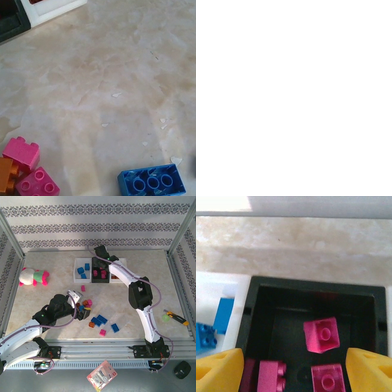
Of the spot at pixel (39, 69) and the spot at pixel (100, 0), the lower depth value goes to the spot at pixel (39, 69).
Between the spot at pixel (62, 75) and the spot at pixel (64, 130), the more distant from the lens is the spot at pixel (62, 75).
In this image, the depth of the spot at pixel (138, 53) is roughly 39.5 cm.
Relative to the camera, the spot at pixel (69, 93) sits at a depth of 31.9 cm.
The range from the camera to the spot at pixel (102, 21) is 42.6 cm.
